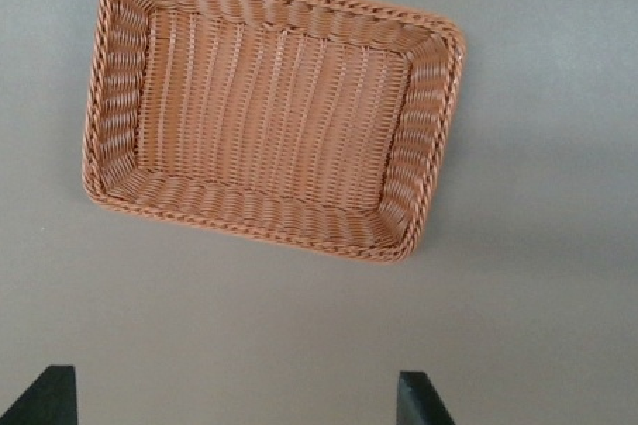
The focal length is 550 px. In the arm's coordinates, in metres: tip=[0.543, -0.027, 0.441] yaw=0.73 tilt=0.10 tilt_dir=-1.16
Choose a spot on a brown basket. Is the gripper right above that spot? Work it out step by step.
Brown basket: pixel (262, 110)
Spot straight below the gripper: (275, 177)
Error right in the image ≈ -0.012 m
Error up in the image ≈ 0.072 m
Image right, in the arm's axes = (cos(yaw), sin(yaw)) = (cos(0.73), sin(0.73)) = (0.745, 0.667)
Image up, in the arm's axes = (-sin(yaw), cos(yaw)) = (-0.667, 0.745)
Move = error right × image right + error up × image up = -0.012 × (0.745, 0.667) + 0.072 × (-0.667, 0.745) = (-0.057, 0.046) m
Target = tip + move = (0.543, -0.027) + (-0.057, 0.046) = (0.486, 0.019) m
Length of the move = √((-0.057)² + 0.046²) = 0.073 m
Lined up (within 0.02 m)? 0.073 ≥ 0.02, so no
